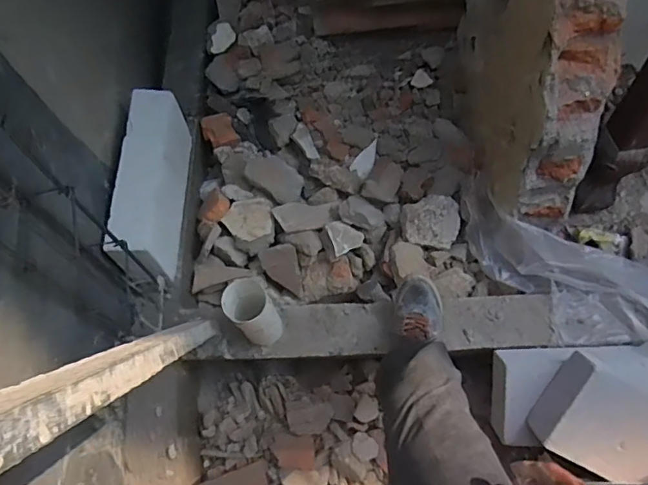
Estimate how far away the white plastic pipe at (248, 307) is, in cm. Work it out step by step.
Endpoints: (232, 282), (273, 343)
True size ≈ 16.5 cm
Size in the image = √((273 − 232)² + (343 − 282)²) = 73 px
Focal length ≈ 510 px
Depth = focal length × true size ÷ size in the image = 510 × 16.5 ÷ 73 = 115.3 cm
